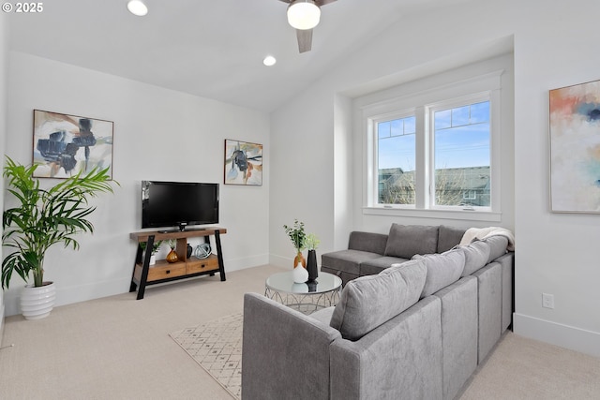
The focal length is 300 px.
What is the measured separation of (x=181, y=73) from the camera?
4.02 meters

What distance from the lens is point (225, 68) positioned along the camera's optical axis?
4.12m

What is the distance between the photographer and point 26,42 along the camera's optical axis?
10.2ft

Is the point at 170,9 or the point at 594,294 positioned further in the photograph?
the point at 170,9

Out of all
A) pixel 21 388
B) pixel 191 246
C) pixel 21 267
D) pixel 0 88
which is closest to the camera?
pixel 21 388

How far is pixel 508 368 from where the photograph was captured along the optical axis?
222 cm

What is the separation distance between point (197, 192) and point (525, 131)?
3.92 meters

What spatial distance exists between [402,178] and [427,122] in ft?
2.69

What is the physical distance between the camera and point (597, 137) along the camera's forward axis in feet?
7.94

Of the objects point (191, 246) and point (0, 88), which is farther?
point (191, 246)

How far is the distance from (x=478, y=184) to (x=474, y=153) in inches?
14.9

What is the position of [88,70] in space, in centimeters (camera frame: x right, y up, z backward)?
(-254, 155, -360)

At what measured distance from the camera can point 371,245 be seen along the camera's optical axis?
13.9 feet

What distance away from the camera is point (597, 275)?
2.45 meters

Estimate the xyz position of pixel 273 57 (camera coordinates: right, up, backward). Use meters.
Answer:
(-0.36, 1.92, -4.04)

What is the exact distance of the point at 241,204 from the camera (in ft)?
16.9

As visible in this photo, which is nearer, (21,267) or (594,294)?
(594,294)

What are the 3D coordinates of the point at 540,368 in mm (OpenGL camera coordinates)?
(1783, -1251, -2229)

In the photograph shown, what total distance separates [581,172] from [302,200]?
3381mm

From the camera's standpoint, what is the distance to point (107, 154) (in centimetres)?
374

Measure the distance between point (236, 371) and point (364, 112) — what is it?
3.84 metres

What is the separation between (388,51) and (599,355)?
3681 mm

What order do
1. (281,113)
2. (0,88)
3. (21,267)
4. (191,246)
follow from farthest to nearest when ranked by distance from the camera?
(281,113), (191,246), (21,267), (0,88)
